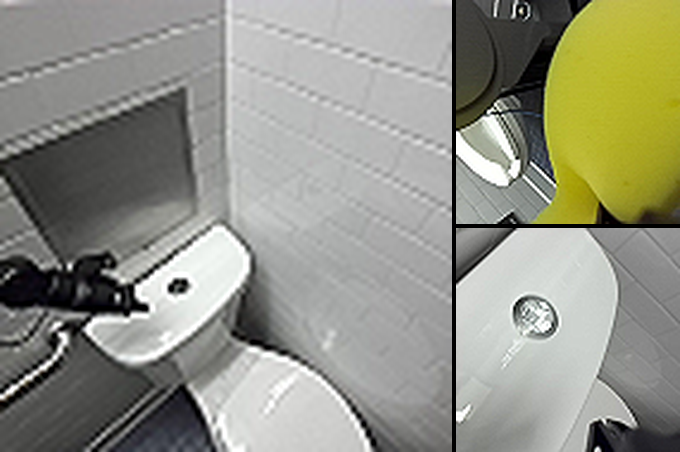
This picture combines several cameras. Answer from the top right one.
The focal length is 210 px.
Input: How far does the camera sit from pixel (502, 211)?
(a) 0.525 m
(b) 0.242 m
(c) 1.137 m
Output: (c)
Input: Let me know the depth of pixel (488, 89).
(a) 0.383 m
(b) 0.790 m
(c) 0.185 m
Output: (c)
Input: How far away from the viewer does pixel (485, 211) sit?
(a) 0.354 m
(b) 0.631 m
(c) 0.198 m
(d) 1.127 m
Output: (d)
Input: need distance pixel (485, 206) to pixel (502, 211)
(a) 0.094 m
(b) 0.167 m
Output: (a)
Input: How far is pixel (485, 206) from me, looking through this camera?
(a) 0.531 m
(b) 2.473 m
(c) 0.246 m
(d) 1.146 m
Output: (d)
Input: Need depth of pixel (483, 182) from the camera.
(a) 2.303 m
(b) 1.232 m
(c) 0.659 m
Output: (b)
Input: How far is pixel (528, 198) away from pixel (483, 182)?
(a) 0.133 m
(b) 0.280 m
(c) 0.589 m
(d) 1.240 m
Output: (b)
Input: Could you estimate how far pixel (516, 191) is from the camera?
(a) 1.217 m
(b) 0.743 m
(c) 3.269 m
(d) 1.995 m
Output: (a)
